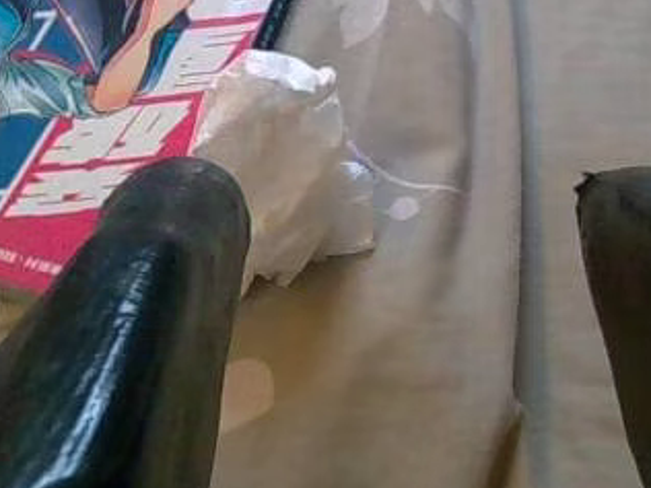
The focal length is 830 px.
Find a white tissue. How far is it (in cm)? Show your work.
Location: (270, 124)
Edges: (242, 56), (318, 258)
Size in the image = √((318 − 242)² + (258 − 56)²) = 216 px
True size ≈ 5.9 cm
Distance from the camera = focal length × true size ÷ size in the image = 830 × 5.9 ÷ 216 = 22.7 cm
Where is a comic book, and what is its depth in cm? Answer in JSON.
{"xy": [19, 42], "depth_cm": 26.9}
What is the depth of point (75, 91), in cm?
26.0
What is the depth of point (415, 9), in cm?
28.8
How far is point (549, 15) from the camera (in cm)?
29.4
